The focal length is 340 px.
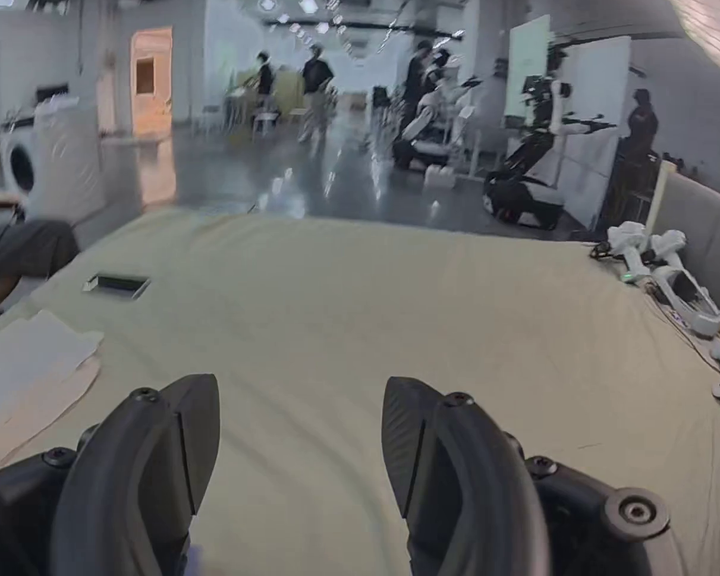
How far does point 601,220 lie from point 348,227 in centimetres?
268.3

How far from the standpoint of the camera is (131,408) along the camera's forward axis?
6.6cm

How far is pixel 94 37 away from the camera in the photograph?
371.0 centimetres

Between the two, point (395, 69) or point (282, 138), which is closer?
point (282, 138)

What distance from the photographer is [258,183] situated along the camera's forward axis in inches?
118.30

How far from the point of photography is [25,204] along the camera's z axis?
146.2 centimetres

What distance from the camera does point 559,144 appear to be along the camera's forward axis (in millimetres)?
3127

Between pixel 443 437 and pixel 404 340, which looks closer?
pixel 443 437

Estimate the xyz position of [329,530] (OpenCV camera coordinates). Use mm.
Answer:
(-22, 271, 316)

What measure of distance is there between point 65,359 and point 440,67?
4.254 m

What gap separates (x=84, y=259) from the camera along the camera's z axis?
0.678 meters

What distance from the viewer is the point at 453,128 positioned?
3.878 metres

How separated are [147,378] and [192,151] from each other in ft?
15.389

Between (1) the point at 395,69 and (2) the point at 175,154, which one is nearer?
(2) the point at 175,154

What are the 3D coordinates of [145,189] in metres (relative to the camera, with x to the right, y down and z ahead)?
(-2.007, -0.887, 2.624)

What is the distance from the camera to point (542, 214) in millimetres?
2566

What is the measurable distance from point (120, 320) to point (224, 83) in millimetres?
6714

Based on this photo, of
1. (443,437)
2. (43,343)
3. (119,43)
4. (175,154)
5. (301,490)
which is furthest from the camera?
(119,43)

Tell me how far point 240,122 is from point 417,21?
4150 mm

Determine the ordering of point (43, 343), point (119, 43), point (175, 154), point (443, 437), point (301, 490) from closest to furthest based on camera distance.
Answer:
1. point (443, 437)
2. point (301, 490)
3. point (43, 343)
4. point (175, 154)
5. point (119, 43)

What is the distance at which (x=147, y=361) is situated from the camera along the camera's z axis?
46.8cm

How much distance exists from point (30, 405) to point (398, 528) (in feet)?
1.741

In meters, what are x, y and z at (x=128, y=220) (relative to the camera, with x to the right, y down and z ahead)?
(-1.614, -0.436, 1.947)
